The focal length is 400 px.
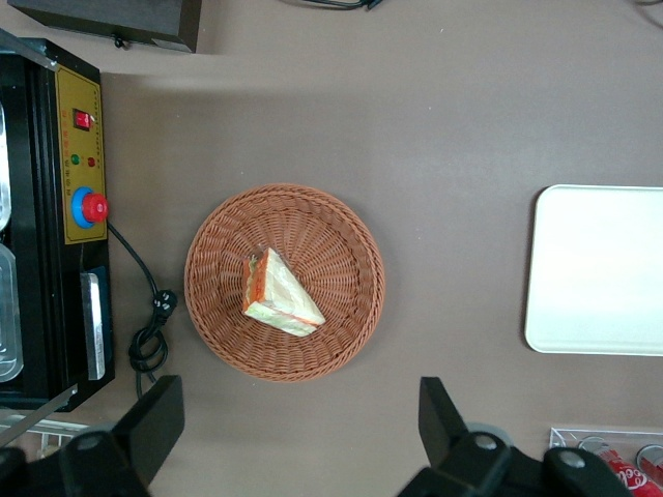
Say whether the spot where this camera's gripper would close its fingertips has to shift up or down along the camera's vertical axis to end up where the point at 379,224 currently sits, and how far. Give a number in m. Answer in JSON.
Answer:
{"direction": "up", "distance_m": 0.099}

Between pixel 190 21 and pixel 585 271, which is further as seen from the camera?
pixel 585 271

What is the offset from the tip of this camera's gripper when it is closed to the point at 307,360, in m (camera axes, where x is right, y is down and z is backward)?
(-0.029, 0.111, -0.452)

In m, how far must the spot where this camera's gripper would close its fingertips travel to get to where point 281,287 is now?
0.387

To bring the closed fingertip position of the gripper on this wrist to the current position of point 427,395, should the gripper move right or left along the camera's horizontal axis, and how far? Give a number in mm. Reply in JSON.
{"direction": "right", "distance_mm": 43}

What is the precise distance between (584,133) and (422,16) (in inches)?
11.86

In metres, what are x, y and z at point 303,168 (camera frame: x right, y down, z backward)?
(-0.048, -0.131, -0.616)

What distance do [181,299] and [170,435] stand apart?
21.30 inches

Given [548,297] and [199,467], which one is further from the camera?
[199,467]

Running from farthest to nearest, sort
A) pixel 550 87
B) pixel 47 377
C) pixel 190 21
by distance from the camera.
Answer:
pixel 550 87 → pixel 190 21 → pixel 47 377

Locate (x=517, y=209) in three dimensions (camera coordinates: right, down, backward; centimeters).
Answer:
(28.3, -6.8, -61.9)

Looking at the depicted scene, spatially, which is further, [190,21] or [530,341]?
[530,341]

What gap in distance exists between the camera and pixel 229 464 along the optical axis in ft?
2.218

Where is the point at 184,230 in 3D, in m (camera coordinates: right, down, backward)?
(-0.235, -0.037, -0.630)

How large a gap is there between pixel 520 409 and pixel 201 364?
52.9 centimetres

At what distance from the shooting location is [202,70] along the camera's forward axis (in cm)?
60.2

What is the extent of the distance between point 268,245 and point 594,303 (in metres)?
0.519

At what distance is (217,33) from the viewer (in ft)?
1.954

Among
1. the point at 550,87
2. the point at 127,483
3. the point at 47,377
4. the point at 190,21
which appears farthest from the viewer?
the point at 550,87

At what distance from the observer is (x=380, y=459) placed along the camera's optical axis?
0.672m

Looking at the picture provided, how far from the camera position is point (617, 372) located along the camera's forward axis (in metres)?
0.646

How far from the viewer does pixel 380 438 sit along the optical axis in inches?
26.27

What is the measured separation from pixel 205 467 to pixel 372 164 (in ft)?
1.885

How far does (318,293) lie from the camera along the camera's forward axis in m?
0.622

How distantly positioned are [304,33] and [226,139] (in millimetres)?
195

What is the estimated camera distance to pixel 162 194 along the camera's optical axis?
0.624 meters

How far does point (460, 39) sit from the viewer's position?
592mm
